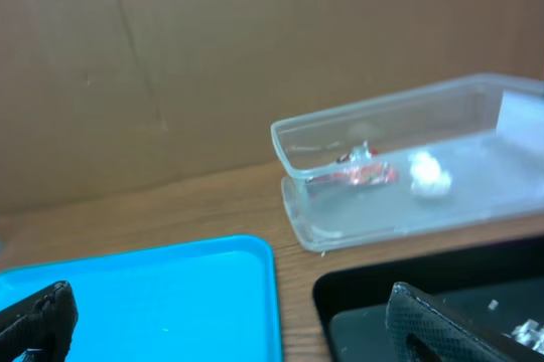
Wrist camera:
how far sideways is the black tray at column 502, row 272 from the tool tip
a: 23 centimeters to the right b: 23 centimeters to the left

a

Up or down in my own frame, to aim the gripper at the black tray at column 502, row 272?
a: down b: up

a

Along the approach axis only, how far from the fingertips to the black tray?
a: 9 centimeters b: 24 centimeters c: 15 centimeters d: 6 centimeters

c

